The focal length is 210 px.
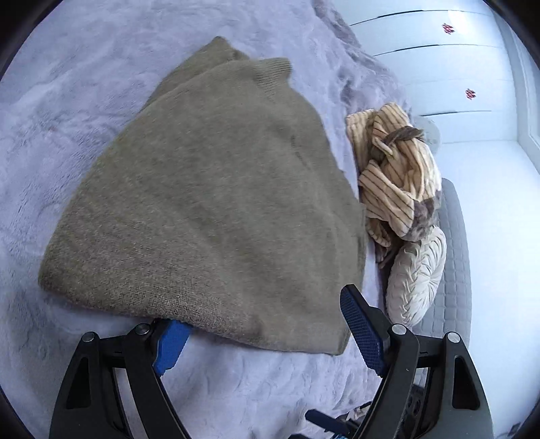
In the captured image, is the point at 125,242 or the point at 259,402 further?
the point at 259,402

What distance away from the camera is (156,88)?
0.112m

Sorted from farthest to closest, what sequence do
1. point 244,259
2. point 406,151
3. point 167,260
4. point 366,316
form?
point 406,151
point 244,259
point 167,260
point 366,316

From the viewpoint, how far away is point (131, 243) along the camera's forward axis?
97 millimetres

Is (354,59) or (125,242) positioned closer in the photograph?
(125,242)

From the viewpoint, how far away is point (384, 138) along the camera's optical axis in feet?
1.315

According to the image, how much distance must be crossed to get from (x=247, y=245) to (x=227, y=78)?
149 millimetres

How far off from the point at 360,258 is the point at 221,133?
0.343 metres

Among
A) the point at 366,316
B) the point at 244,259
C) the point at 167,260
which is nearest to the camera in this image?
the point at 366,316

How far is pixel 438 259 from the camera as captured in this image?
0.492 metres

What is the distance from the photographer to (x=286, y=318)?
0.670ft

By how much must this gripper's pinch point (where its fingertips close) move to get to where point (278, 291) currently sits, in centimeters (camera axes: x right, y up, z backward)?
(0.8, -2.6, -6.8)

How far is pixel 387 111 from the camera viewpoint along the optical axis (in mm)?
412

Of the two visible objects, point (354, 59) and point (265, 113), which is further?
point (354, 59)

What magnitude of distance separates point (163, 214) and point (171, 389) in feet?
0.449

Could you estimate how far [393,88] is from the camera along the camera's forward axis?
1.624ft

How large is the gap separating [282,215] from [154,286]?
0.140 metres

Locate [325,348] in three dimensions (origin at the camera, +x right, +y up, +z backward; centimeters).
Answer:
(8.4, -18.1, -27.3)

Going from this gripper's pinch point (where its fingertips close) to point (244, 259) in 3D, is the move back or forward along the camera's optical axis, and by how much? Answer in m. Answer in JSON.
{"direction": "forward", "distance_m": 0.035}

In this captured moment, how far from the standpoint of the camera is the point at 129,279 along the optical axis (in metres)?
0.092

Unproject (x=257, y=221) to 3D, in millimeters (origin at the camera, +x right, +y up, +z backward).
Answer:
(-11, 7, -180)

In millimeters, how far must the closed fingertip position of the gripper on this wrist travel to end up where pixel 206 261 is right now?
45

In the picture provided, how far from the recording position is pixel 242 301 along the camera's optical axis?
0.520ft

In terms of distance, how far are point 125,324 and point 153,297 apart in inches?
1.25

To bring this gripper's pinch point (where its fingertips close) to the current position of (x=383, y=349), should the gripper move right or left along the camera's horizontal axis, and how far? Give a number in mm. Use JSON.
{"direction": "right", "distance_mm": 45}

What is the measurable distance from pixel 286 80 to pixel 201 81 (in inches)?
5.45

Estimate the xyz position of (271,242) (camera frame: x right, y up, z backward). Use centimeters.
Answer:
(0.1, -1.2, -19.3)
